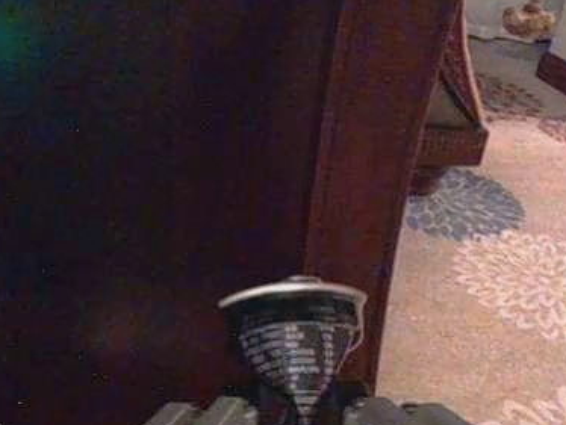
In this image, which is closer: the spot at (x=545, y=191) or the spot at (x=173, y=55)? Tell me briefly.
That's the spot at (x=173, y=55).
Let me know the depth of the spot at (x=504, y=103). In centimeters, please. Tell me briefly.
191.1 cm from the camera.
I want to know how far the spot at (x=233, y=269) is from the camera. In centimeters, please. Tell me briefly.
It's about 41.4 cm away.
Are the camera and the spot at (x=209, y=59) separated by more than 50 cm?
No.
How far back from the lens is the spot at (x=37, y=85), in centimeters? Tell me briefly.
The depth is 33.4 cm.
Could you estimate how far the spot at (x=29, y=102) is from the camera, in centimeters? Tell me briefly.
That's 33.7 cm.
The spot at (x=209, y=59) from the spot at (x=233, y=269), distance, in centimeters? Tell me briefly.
About 14.5 cm apart.
